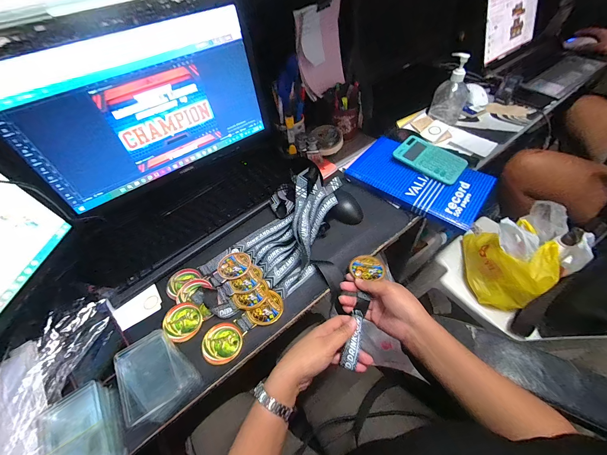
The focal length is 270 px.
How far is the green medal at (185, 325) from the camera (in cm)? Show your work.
Edges: (167, 336), (198, 308)
Physical span ≈ 7.1 cm
Span in the image = √((198 − 167)² + (336 − 308)²) = 42 px
Distance from the camera = focal length × physical span / span in the image = 270 × 7.1 / 42 = 45.6 cm
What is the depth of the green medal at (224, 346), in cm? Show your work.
Edges: (222, 322), (222, 365)
Physical span ≈ 6.8 cm
Span in the image = 365 − 322 = 43 px
Distance from the camera = focal length × physical span / span in the image = 270 × 6.8 / 43 = 42.7 cm
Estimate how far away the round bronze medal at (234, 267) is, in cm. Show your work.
Edges: (217, 265), (252, 265)
Physical span ≈ 6.7 cm
Span in the image = 252 − 217 = 35 px
Distance from the camera = focal length × physical span / span in the image = 270 × 6.7 / 35 = 51.7 cm
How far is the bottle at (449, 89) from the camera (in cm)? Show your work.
Edges: (470, 54), (440, 121)
Physical span ≈ 20.1 cm
Span in the image = √((470 − 440)² + (121 − 54)²) = 73 px
Distance from the camera = focal length × physical span / span in the image = 270 × 20.1 / 73 = 74.3 cm
